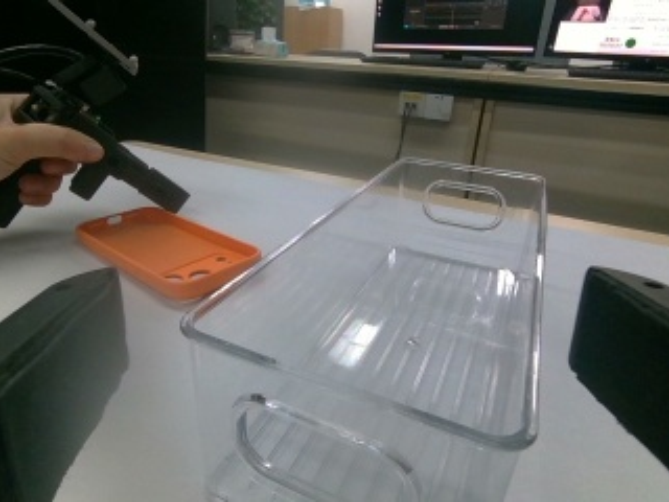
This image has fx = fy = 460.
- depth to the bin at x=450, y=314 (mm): 286
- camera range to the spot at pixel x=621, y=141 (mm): 1354
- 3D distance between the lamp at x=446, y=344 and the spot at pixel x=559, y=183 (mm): Not in view.
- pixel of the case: x=166, y=252
